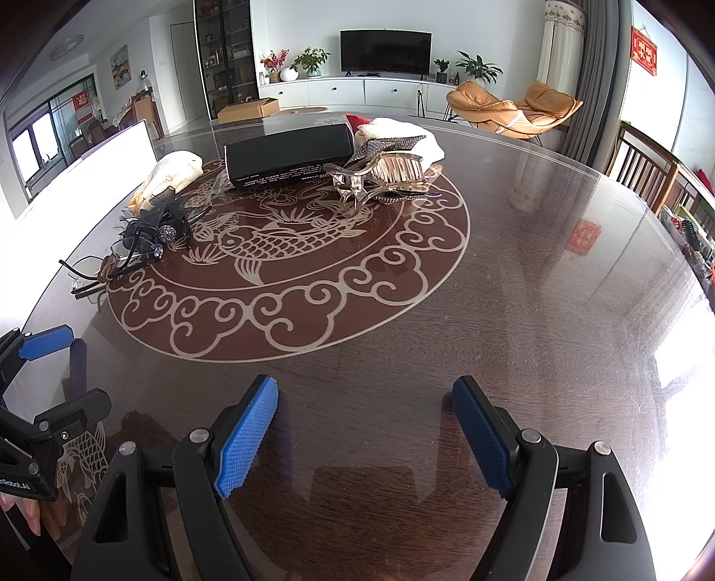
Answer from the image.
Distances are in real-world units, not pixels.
What's the straight distance from the spot at pixel 426,390 over to the spot at pixel 473,347?
3.7 cm.
Which of the spot at pixel 348,85 and the spot at pixel 473,347 is the camera farther from?
The spot at pixel 348,85.
I'm trying to figure out if the spot at pixel 306,94 or the spot at pixel 443,536 is closer to the camera. Which?
The spot at pixel 443,536.
The spot at pixel 228,356 further away than the spot at pixel 234,157? (yes/no)
No.
